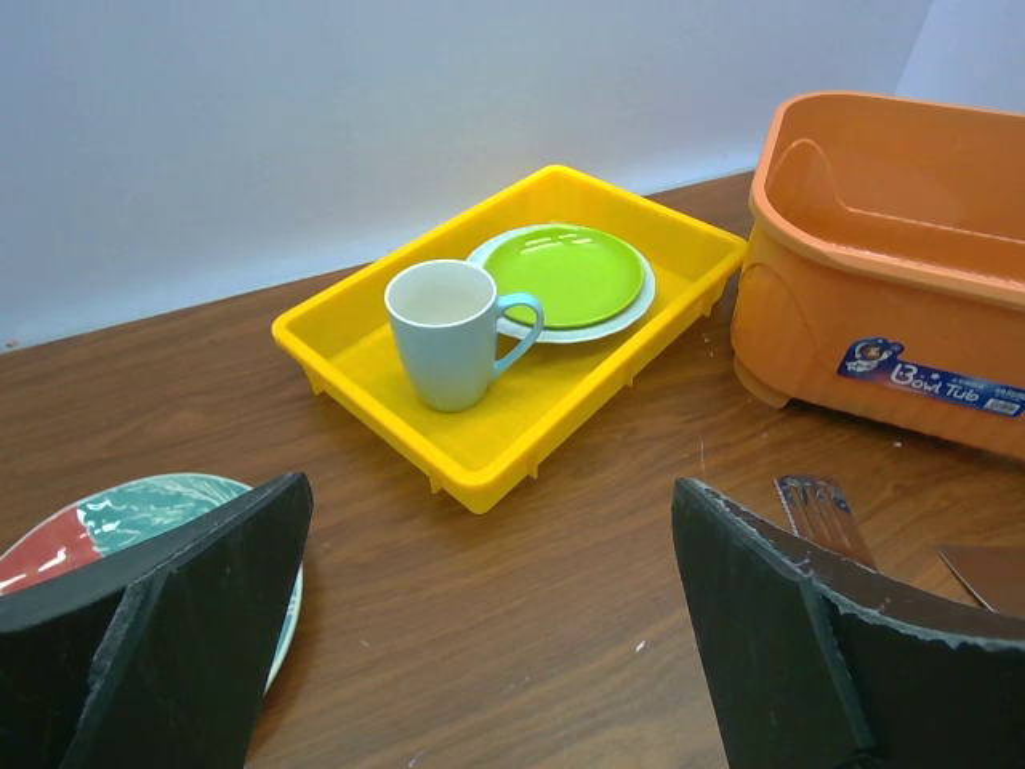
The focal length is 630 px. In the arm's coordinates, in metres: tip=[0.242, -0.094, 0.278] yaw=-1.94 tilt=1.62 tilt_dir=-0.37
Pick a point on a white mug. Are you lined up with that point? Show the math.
White mug: at (442, 303)
Where the gripper would land if lowered vertically: below the picture
Offset right in the picture ≈ -0.055 m
Offset up in the picture ≈ 0.305 m
Picture right, in the arm's axes = (cos(yaw), sin(yaw)) = (cos(-1.94), sin(-1.94)) = (-0.361, -0.933)
Picture up, in the arm's axes = (-sin(yaw), cos(yaw)) = (0.933, -0.361)
Move = offset right * picture right + offset up * picture up = -0.055 * (-0.361, -0.933) + 0.305 * (0.933, -0.361) = (0.304, -0.059) m
Goal = tip + move = (0.242, -0.094) + (0.304, -0.059) = (0.546, -0.153) m
Distance to move = sqrt(0.304^2 + (-0.059)^2) = 0.310 m
Lined up (within 0.02 m)? 0.310 >= 0.02, so no
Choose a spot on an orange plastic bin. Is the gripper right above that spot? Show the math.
Orange plastic bin: at (881, 300)
Where the gripper would land if lowered vertically: below the picture
Offset right in the picture ≈ 0.240 m
Offset up in the picture ≈ 0.233 m
Picture right, in the arm's axes = (cos(yaw), sin(yaw)) = (cos(-1.94), sin(-1.94)) = (-0.361, -0.933)
Picture up, in the arm's axes = (-sin(yaw), cos(yaw)) = (0.933, -0.361)
Move = offset right * picture right + offset up * picture up = 0.240 * (-0.361, -0.933) + 0.233 * (0.933, -0.361) = (0.131, -0.308) m
Goal = tip + move = (0.242, -0.094) + (0.131, -0.308) = (0.373, -0.402) m
Distance to move = sqrt(0.131^2 + (-0.308)^2) = 0.335 m
Lined up (within 0.02 m)? 0.335 >= 0.02, so no
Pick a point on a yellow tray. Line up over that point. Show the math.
Yellow tray: at (361, 351)
Where the gripper would land if lowered vertically: below the picture
Offset right in the picture ≈ -0.141 m
Offset up in the picture ≈ 0.339 m
Picture right, in the arm's axes = (cos(yaw), sin(yaw)) = (cos(-1.94), sin(-1.94)) = (-0.361, -0.933)
Picture up, in the arm's axes = (-sin(yaw), cos(yaw)) = (0.933, -0.361)
Move = offset right * picture right + offset up * picture up = -0.141 * (-0.361, -0.933) + 0.339 * (0.933, -0.361) = (0.367, 0.009) m
Goal = tip + move = (0.242, -0.094) + (0.367, 0.009) = (0.609, -0.085) m
Distance to move = sqrt(0.367^2 + 0.009^2) = 0.367 m
Lined up to begin with (within 0.02 m)? 0.367 >= 0.02, so no
